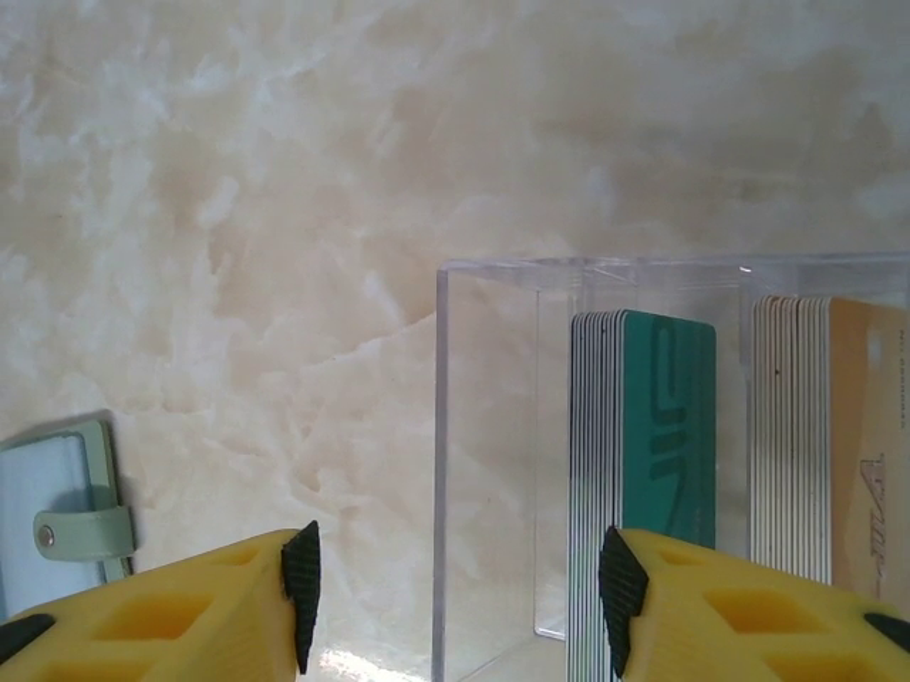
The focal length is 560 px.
Question: How much should the hand move in the plane normal to the approach direction to point right at the credit cards @ [647, 428] in centimetres?
Answer: 4.3 cm to the right and 0.0 cm up in the tool frame.

Question: From the fingertips, how far forward (along the gripper axis) is the credit cards @ [647, 428] in centimetres?
Answer: Estimated 3.8 cm.

